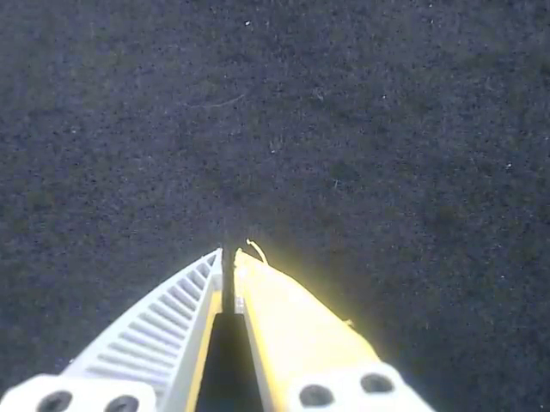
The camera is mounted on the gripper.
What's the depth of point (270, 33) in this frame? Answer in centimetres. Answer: Its depth is about 15.3 centimetres.
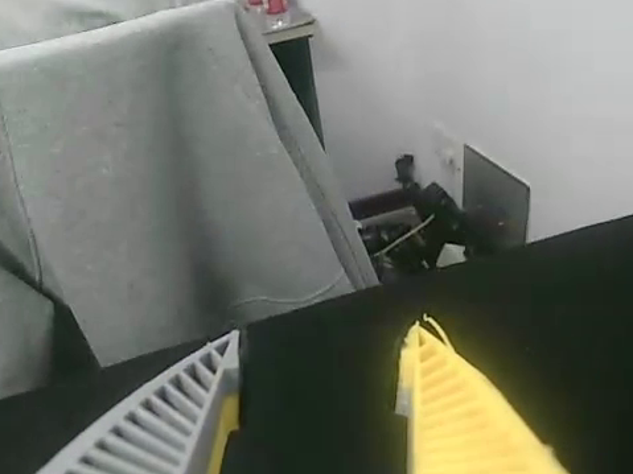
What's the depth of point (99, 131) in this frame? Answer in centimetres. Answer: Its depth is about 61.8 centimetres.
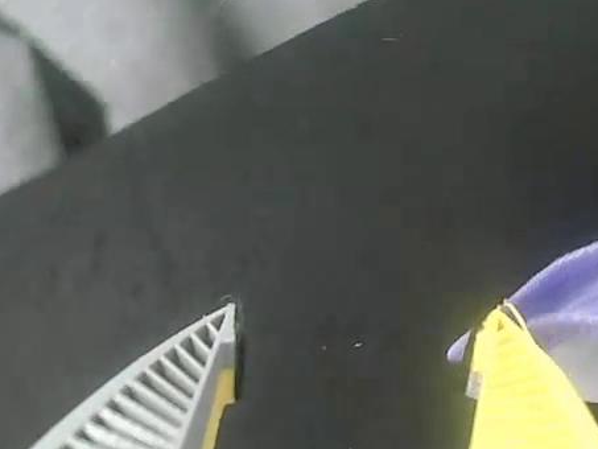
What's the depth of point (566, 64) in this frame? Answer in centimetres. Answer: Its depth is about 38.4 centimetres.
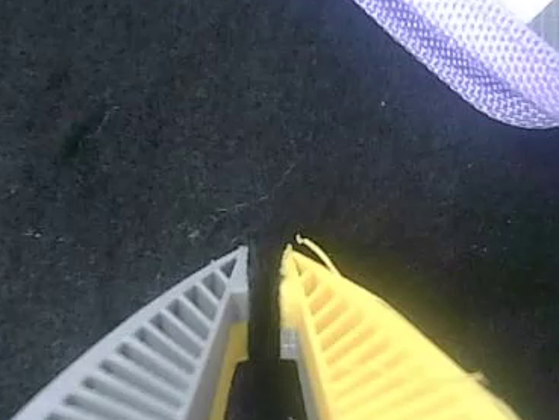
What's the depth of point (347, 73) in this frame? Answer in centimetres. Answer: Its depth is about 13.7 centimetres.
